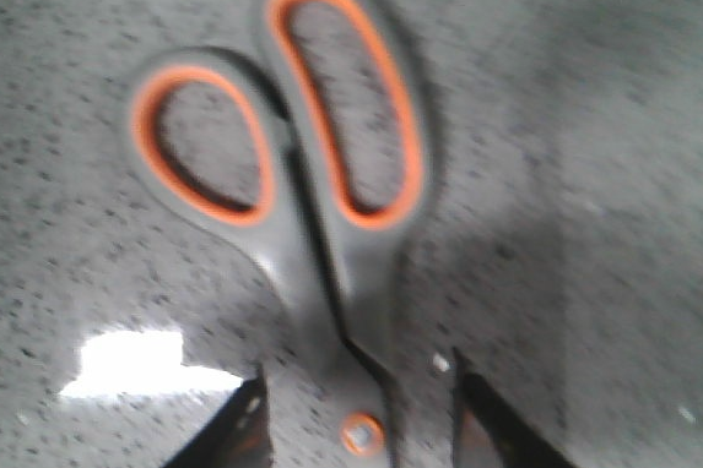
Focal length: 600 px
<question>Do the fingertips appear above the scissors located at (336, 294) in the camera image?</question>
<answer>no</answer>
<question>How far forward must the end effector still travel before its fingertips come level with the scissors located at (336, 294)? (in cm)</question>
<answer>4.4 centimeters</answer>
